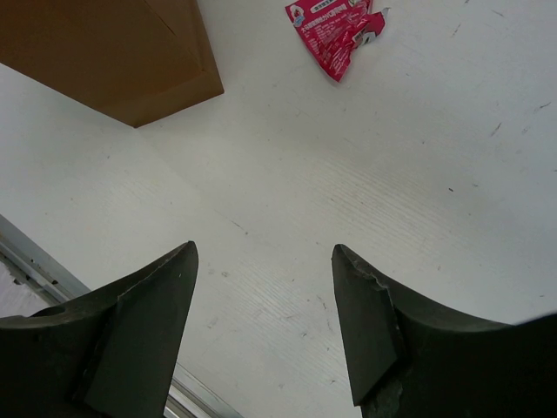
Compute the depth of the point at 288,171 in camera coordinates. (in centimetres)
About 34.7 centimetres.
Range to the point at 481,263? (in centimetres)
About 30.9 centimetres.
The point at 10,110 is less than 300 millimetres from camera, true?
Nope.
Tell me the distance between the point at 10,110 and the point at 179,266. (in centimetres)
About 43.6 centimetres.
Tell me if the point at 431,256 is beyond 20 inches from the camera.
Nope.
